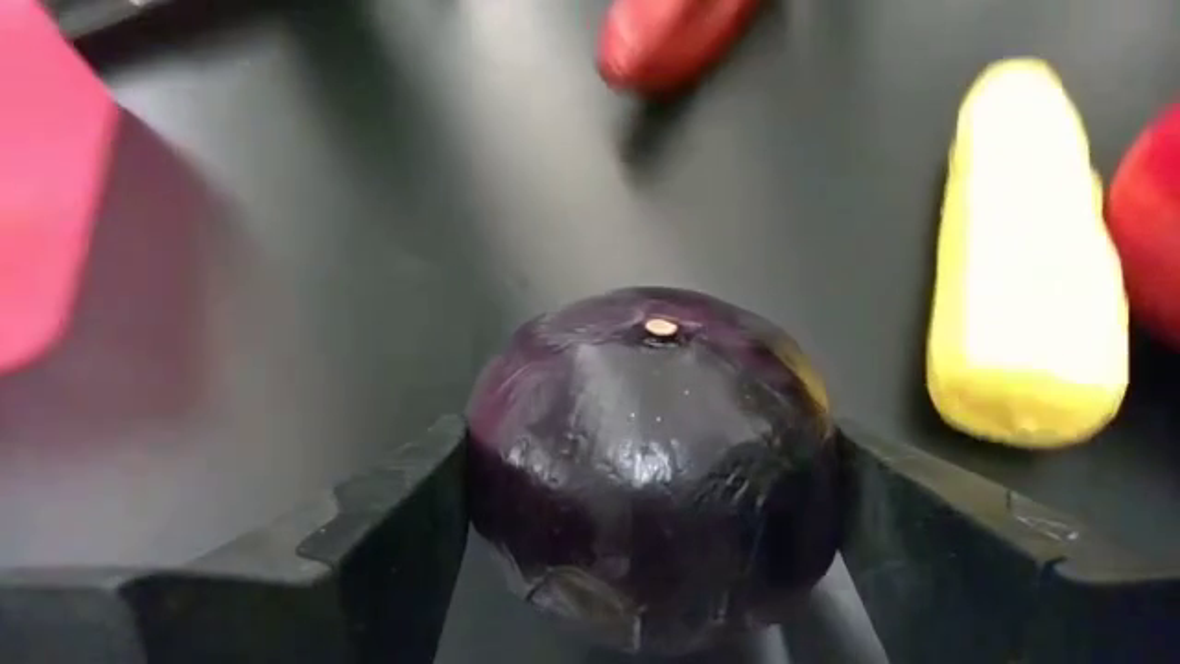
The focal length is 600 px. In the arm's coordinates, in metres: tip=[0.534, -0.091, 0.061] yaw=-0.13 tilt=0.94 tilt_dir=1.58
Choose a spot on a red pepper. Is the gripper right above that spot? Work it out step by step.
Red pepper: pixel (666, 39)
Spot straight below the gripper: (650, 441)
Error right in the picture ≈ 0.012 m
Error up in the picture ≈ 0.173 m
Picture right, in the arm's axes = (cos(yaw), sin(yaw)) = (cos(-0.13), sin(-0.13)) = (0.992, -0.130)
Picture up, in the arm's axes = (-sin(yaw), cos(yaw)) = (0.130, 0.992)
Move = error right * picture right + error up * picture up = 0.012 * (0.992, -0.130) + 0.173 * (0.130, 0.992) = (0.034, 0.170) m
Target = tip + move = (0.534, -0.091) + (0.034, 0.170) = (0.568, 0.079) m
Distance to move = sqrt(0.034^2 + 0.170^2) = 0.173 m
Lined up (within 0.02 m)? 0.173 >= 0.02, so no
